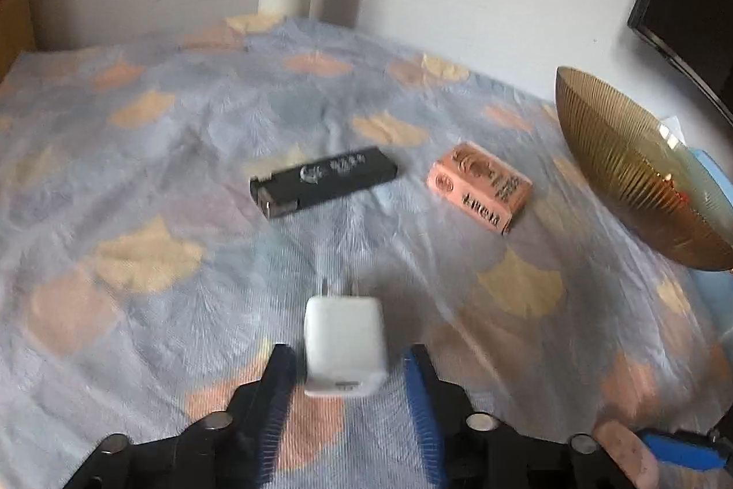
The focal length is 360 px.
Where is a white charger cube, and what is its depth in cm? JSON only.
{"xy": [344, 348], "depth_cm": 11.5}
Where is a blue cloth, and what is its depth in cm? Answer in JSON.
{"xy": [119, 200], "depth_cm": 16.1}
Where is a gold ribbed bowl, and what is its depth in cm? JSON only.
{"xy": [639, 177], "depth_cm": 16.9}
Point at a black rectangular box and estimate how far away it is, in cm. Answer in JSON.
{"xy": [323, 180], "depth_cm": 17.9}
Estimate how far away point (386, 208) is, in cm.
18.9
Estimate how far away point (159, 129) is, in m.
0.198
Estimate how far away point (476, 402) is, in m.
0.129
